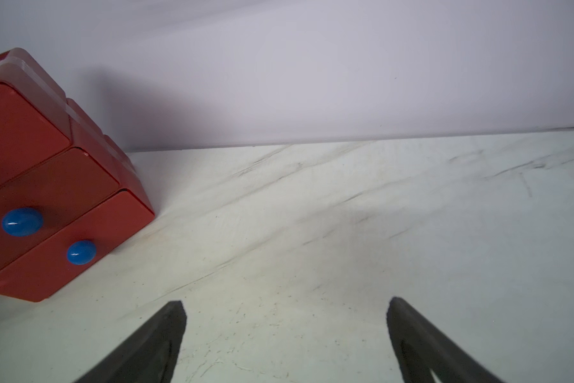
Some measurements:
Depth-wise, along the approach, the blue knob at pixel (82, 250) lies in front of the fingers by 6.4 in.
The lateral correction needed for the blue knob at pixel (82, 250) is to the left.
